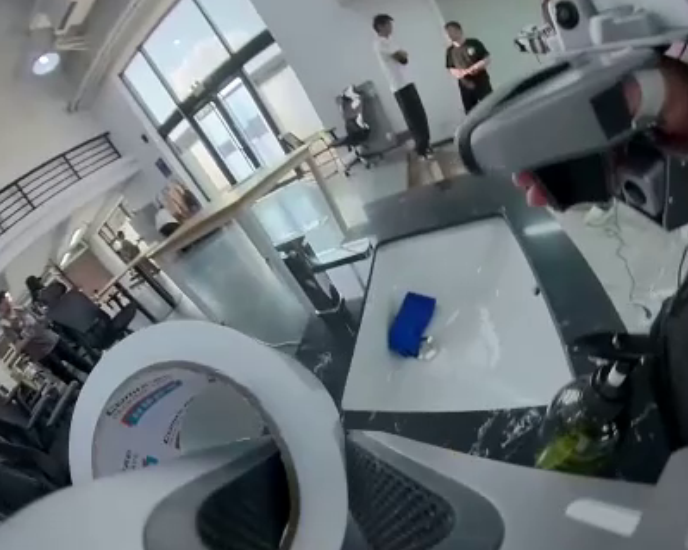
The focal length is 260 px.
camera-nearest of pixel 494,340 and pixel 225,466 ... pixel 225,466
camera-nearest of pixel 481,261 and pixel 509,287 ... pixel 509,287
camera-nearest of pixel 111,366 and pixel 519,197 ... pixel 111,366
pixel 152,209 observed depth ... 4641 mm
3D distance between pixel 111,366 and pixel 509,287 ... 560 mm
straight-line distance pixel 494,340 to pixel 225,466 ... 500 mm
